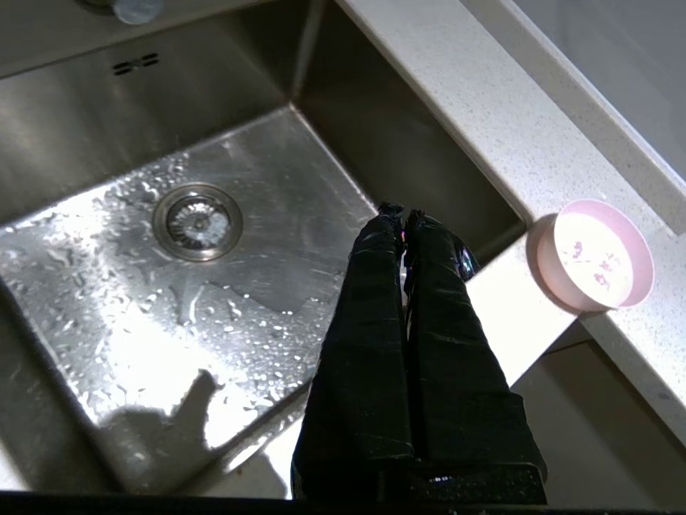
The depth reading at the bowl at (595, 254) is 19.6in.
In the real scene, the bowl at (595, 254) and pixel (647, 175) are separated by 5.7in, point to point.
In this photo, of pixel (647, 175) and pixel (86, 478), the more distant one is pixel (647, 175).
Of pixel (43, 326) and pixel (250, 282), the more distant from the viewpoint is pixel (250, 282).
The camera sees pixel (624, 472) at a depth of 24.4in.
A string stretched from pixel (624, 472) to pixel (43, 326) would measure 29.9in.
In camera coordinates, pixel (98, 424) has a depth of 19.9in.
